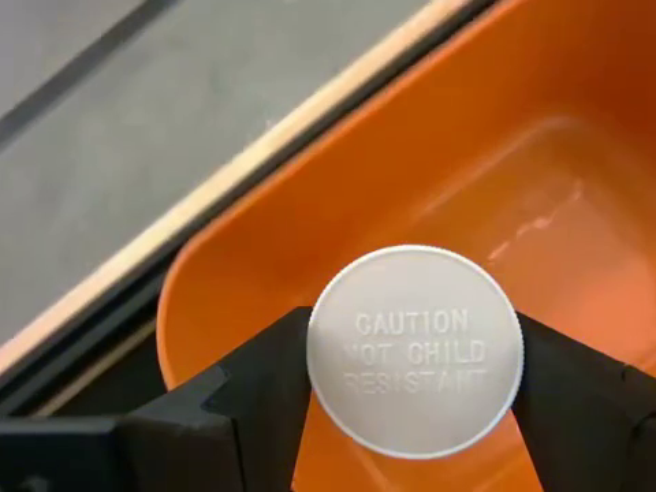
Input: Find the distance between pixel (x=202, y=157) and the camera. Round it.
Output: roughly 1.12 m
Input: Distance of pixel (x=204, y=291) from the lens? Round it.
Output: roughly 0.15 m
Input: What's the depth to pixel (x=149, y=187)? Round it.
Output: roughly 1.14 m
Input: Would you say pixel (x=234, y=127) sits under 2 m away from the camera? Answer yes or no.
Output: yes
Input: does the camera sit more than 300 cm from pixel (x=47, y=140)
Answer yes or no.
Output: no
